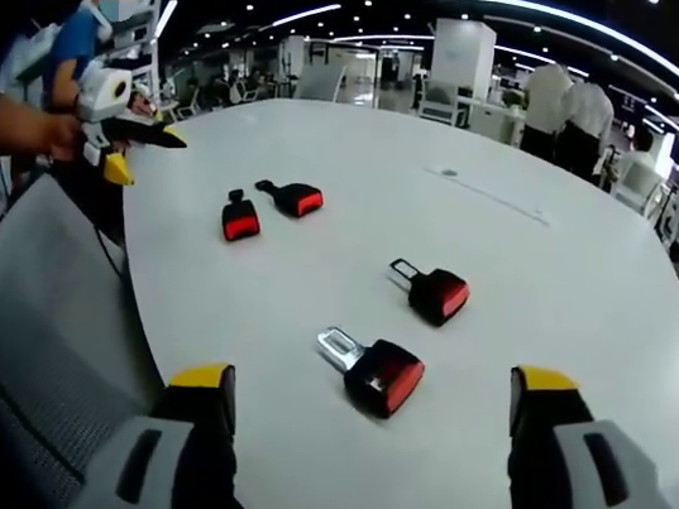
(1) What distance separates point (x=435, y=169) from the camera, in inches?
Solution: 21.8in.
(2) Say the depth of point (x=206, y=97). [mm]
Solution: Around 4262mm.
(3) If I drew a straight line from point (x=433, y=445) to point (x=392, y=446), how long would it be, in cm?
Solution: My estimate is 3.0cm.
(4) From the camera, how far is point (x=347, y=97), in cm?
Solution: Somewhere near 523.3cm.
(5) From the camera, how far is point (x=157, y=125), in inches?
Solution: Around 10.8in.
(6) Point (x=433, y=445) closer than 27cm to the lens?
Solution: yes
